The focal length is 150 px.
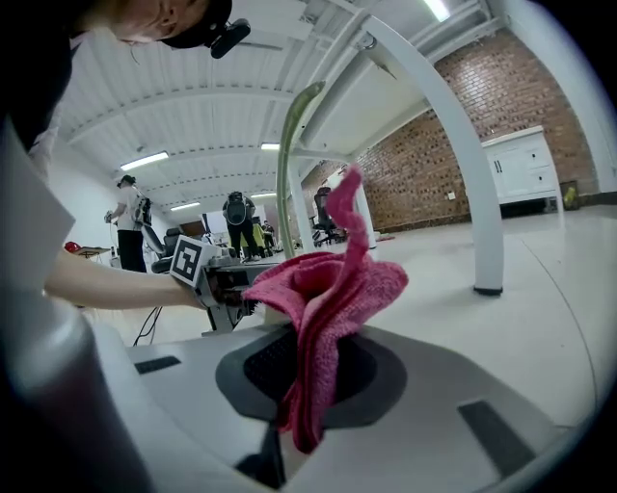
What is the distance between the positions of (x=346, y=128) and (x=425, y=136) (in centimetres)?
204.6

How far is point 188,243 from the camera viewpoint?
0.170 meters

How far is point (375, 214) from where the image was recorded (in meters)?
2.757

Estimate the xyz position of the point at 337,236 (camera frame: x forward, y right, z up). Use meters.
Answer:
(3.119, 0.554, 0.213)

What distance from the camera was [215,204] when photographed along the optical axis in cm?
548.3

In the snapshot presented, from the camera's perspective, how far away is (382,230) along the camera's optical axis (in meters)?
2.704

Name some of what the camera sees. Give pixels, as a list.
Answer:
- cloth (329, 298)
- brush handle (281, 174)

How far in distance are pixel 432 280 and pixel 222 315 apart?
44.2 cm

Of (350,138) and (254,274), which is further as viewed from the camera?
(350,138)

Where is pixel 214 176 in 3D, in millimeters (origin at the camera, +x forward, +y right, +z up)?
(3993, -3223, 2294)

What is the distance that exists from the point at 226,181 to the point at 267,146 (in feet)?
8.848

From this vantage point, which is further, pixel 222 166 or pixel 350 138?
pixel 222 166

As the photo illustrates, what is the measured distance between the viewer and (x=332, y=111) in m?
0.446

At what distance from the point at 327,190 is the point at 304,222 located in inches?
86.58

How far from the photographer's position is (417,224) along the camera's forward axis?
2.026m

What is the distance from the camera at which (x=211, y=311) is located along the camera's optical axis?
0.607 feet

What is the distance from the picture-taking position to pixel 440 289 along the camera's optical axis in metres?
0.242

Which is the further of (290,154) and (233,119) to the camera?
(233,119)
